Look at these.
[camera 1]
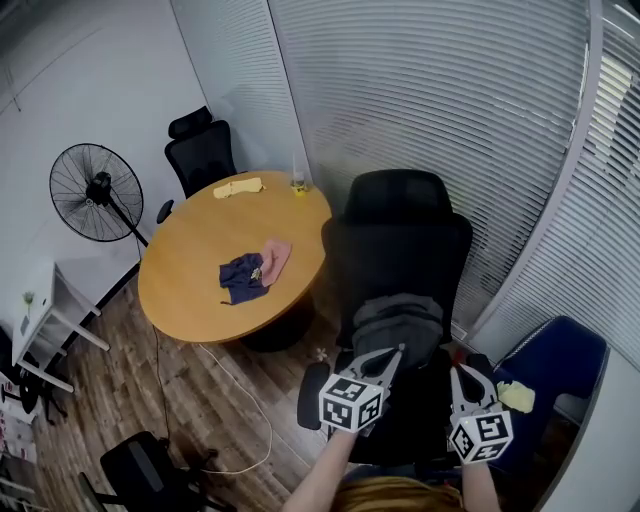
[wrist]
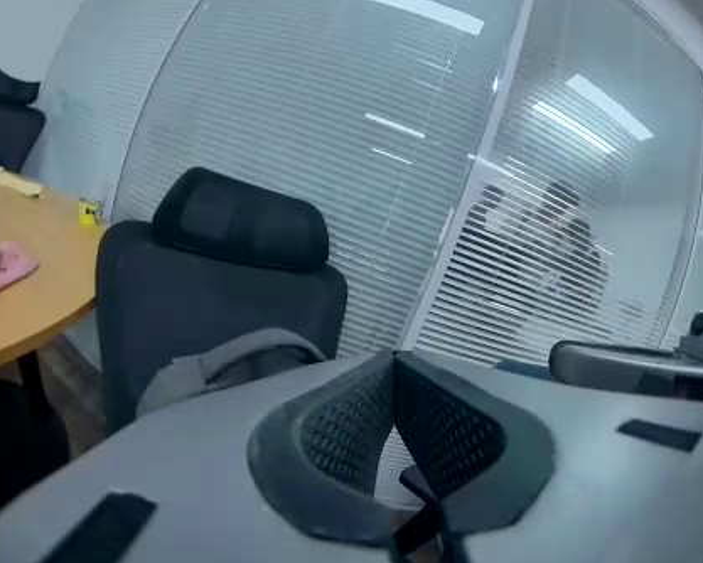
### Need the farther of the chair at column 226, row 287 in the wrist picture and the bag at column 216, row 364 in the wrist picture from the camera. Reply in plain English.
The chair, by depth.

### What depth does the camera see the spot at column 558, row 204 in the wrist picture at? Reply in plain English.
Estimated at 22.6 inches.

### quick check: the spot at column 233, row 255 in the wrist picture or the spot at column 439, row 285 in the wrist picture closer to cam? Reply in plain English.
It looks like the spot at column 233, row 255 in the wrist picture is nearer.

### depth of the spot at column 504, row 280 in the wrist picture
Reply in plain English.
Approximately 25.5 inches.

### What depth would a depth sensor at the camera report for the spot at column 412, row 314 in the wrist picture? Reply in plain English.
I'd estimate 27.6 inches.

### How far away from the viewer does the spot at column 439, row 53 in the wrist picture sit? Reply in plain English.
Depth: 19.9 inches.

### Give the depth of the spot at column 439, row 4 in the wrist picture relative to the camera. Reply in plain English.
About 17.8 inches.

